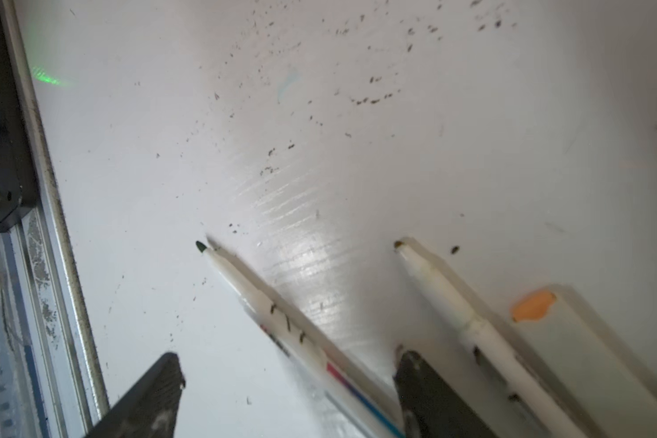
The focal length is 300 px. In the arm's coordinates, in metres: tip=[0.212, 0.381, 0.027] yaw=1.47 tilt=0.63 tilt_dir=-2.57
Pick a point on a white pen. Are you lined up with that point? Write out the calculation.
White pen: pixel (291, 339)
Going straight down, the gripper lands at: (310, 339)
Offset right in the picture ≈ -0.008 m
Offset up in the picture ≈ -0.001 m
Picture right, in the arm's axes = (cos(yaw), sin(yaw)) = (cos(1.47), sin(1.47)) = (0.101, 0.995)
Picture up, in the arm's axes = (-sin(yaw), cos(yaw)) = (-0.995, 0.101)
Move = offset right × picture right + offset up × picture up = -0.008 × (0.101, 0.995) + (-0.001) × (-0.995, 0.101) = (0.000, -0.008) m
New position = tip + move = (0.212, 0.381) + (0.000, -0.008) = (0.212, 0.373) m
Distance to move = √(0.000² + (-0.008)²) = 0.008 m
Lined up (within 0.02 m)? 0.008 < 0.02, so yes
